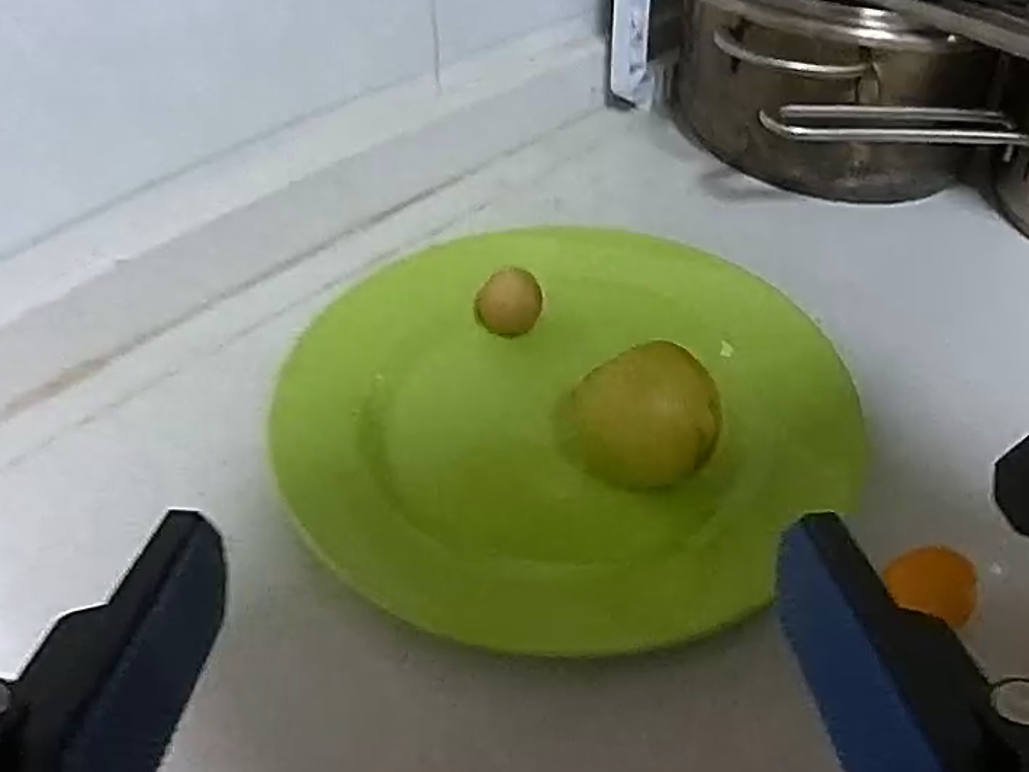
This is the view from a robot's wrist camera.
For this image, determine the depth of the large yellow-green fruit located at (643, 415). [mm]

From where the picture was taken, the large yellow-green fruit located at (643, 415) is about 297 millimetres away.

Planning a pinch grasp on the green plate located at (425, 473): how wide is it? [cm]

Edge to edge, the green plate located at (425, 473) spans 21.7 centimetres.

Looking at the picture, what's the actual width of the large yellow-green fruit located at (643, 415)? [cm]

The true width of the large yellow-green fruit located at (643, 415) is 5.5 centimetres.

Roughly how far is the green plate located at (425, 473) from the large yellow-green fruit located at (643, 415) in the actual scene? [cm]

In the real scene, the green plate located at (425, 473) and the large yellow-green fruit located at (643, 415) are separated by 8.2 centimetres, point to point.

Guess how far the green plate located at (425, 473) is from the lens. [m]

The estimated depth of the green plate located at (425, 473) from the camera is 0.317 metres.

